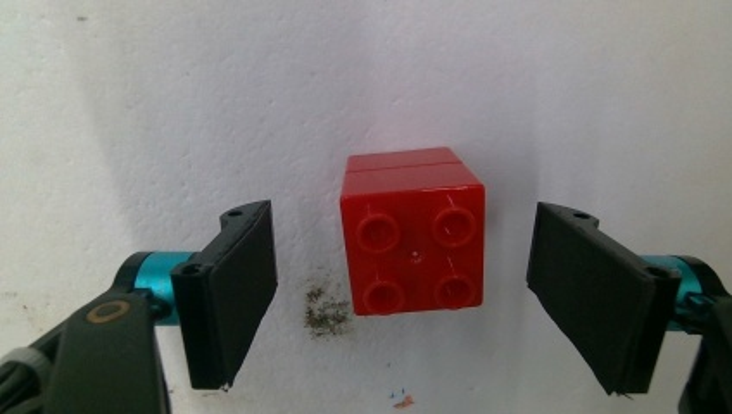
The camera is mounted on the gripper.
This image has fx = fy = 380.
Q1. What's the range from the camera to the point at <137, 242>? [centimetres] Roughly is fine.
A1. 13 cm

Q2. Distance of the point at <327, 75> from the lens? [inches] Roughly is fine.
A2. 4 in

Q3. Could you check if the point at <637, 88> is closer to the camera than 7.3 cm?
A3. nope

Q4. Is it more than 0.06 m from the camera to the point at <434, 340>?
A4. yep

